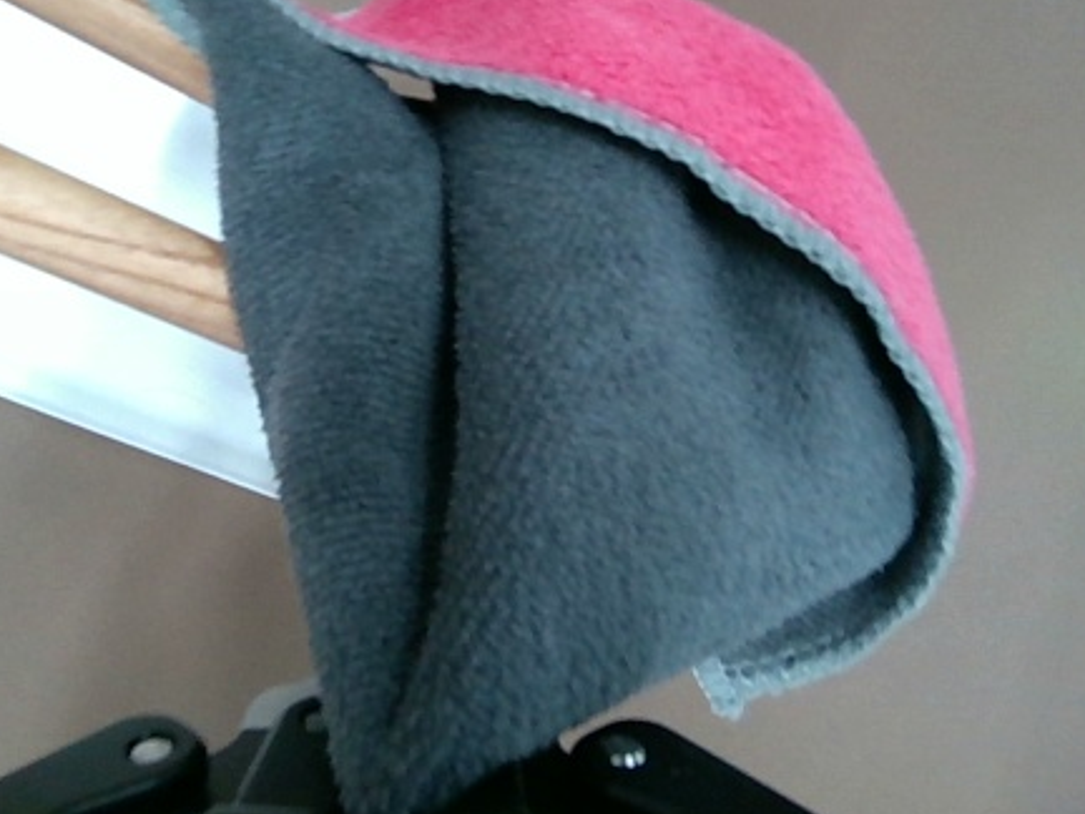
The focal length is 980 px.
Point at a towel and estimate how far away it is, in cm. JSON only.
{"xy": [601, 358], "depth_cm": 10.9}
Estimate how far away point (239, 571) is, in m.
0.268
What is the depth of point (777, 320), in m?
0.118
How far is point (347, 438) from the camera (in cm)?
11.0
